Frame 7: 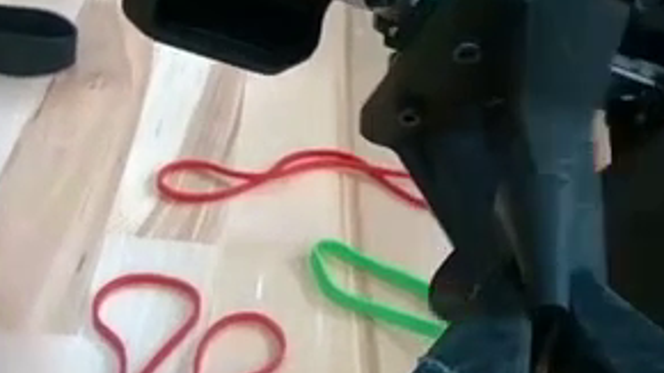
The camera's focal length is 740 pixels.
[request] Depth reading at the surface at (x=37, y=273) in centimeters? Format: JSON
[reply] {"value_cm": 28.6}
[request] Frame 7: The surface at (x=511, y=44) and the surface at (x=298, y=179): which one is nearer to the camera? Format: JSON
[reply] {"value": "surface at (x=511, y=44)"}
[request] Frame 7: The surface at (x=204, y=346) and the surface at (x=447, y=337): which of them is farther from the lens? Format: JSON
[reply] {"value": "surface at (x=204, y=346)"}
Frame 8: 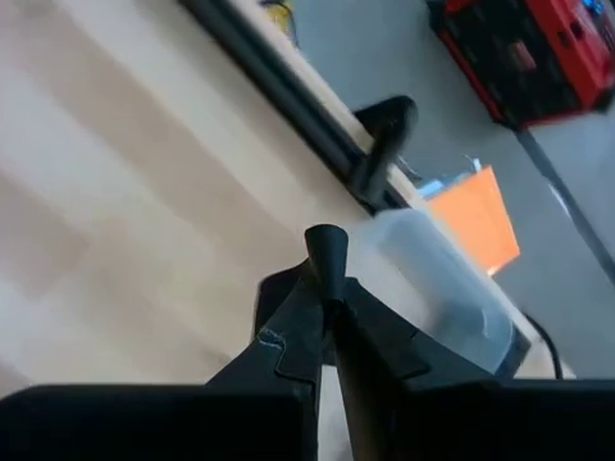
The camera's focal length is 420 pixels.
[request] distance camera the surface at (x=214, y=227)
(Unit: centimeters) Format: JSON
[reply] {"value_cm": 25.9}
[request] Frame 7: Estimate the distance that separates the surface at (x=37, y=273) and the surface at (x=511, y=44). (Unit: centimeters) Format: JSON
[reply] {"value_cm": 21.6}
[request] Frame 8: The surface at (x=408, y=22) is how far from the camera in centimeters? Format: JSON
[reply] {"value_cm": 131.0}
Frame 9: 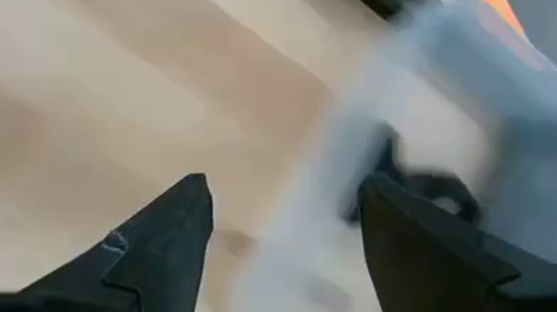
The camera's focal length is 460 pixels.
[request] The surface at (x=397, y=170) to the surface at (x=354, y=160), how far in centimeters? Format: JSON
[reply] {"value_cm": 2.7}
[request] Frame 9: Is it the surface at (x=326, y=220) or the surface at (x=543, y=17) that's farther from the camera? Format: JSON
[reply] {"value": "surface at (x=543, y=17)"}
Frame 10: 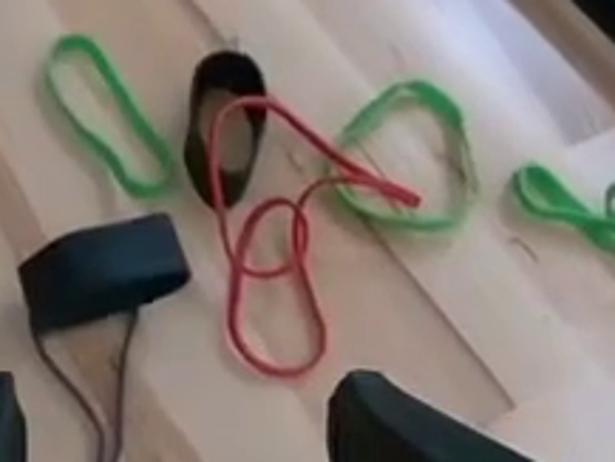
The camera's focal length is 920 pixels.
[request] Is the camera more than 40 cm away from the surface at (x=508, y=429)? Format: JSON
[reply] {"value": false}
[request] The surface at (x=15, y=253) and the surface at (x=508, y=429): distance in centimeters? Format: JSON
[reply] {"value_cm": 15.7}
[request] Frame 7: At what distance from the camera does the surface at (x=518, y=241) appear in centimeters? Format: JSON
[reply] {"value_cm": 11.7}
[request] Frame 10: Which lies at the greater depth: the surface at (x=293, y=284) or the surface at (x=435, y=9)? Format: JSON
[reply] {"value": "surface at (x=435, y=9)"}
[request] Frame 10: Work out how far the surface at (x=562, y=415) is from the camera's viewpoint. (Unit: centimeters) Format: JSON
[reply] {"value_cm": 28.9}
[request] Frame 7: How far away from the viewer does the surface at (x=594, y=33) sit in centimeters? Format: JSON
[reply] {"value_cm": 12.1}
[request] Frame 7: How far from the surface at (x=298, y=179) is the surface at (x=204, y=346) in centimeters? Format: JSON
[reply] {"value_cm": 10.0}
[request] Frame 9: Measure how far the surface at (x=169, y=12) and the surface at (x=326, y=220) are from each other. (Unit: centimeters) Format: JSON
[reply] {"value_cm": 13.0}
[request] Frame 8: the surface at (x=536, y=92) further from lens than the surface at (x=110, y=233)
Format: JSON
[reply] {"value": true}
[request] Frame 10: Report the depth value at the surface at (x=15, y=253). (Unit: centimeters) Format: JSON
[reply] {"value_cm": 28.1}
